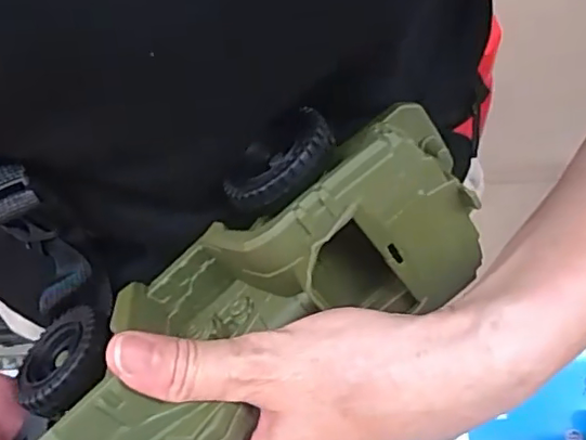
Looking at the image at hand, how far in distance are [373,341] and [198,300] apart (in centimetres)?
8.7

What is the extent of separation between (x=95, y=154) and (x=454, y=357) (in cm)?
14.1

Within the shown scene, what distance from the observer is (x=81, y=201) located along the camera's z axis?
25.4 centimetres

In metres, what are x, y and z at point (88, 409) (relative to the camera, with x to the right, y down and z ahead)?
(-0.068, 0.063, 0.204)

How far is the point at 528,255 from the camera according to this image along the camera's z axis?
8.39 inches

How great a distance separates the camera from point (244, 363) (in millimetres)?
202

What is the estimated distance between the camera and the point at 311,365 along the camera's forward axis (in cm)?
19.6

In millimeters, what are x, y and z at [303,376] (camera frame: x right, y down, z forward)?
(3, 50, 195)

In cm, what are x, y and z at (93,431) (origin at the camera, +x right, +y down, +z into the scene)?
(-6.8, 7.3, 20.8)

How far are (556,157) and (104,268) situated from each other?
0.333 metres

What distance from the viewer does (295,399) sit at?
0.196m

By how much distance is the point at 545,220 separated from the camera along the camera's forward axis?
227mm

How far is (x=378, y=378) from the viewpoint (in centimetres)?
18.6

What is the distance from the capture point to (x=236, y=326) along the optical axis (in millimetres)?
241

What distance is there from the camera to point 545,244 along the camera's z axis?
0.210 meters
